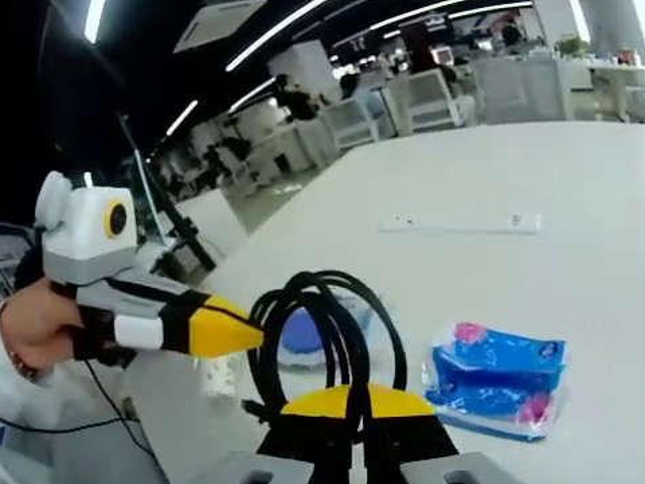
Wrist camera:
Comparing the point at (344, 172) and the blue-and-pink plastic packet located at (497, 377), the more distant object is the point at (344, 172).
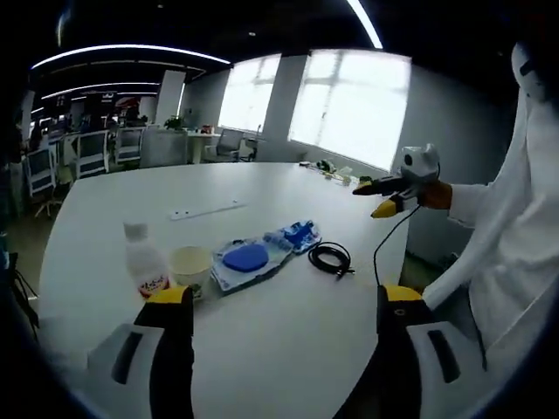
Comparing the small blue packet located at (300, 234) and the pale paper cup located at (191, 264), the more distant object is the small blue packet.
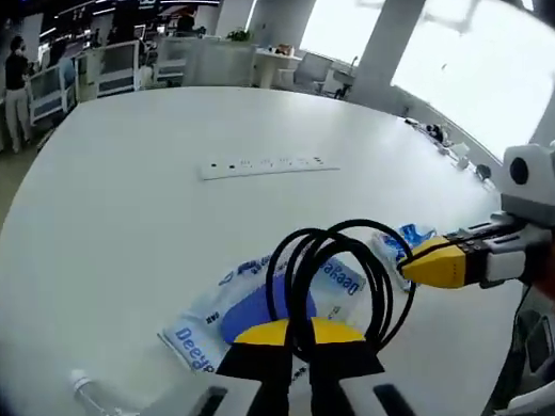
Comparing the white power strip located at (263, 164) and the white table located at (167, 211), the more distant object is the white power strip.
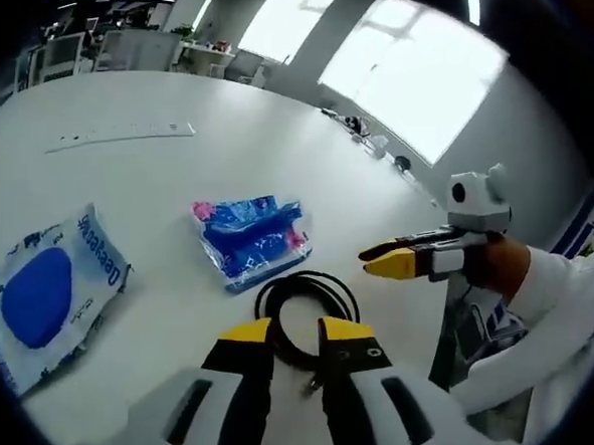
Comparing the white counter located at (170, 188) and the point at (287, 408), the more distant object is the white counter located at (170, 188).
